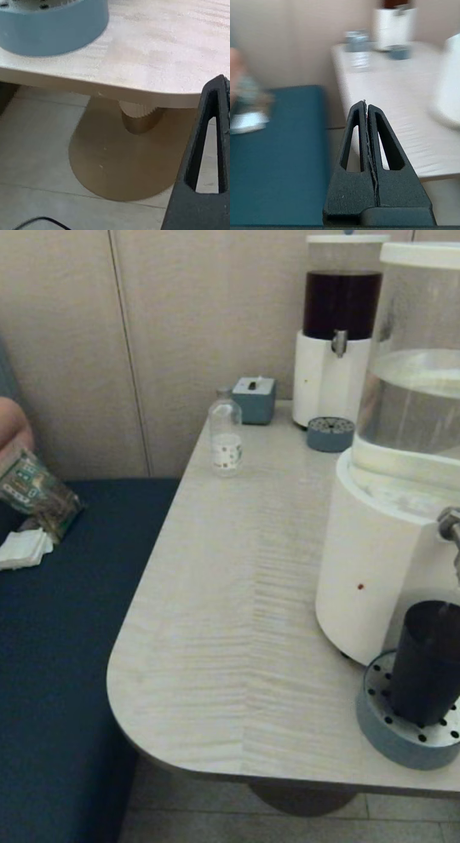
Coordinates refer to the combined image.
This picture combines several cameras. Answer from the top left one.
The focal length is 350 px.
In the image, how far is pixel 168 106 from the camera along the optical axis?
1.035 ft

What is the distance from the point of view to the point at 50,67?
33.5 cm

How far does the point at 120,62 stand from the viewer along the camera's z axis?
0.331 metres

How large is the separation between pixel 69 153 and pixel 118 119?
192mm

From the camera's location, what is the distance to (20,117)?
127.1 centimetres

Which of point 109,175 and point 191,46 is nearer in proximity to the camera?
point 191,46

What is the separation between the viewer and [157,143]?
1.124 meters

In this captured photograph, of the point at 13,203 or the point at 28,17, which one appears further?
the point at 13,203

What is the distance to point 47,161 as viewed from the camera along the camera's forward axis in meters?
1.148

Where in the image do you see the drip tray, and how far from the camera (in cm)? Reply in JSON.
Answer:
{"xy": [43, 18], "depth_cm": 32.0}

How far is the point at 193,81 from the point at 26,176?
908 mm

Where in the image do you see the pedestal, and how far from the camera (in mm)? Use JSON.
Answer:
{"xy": [124, 151], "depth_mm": 1126}

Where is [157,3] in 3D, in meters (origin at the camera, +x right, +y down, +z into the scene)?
(0.047, -0.124, 0.385)

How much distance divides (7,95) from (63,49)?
3.200ft

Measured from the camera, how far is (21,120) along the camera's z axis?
126.4 centimetres

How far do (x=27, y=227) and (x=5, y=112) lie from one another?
43.1cm

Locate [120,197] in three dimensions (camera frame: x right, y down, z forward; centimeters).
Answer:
(1.8, 23.8, 103.3)

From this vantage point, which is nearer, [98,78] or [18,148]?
[98,78]

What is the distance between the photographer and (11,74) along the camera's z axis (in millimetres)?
342
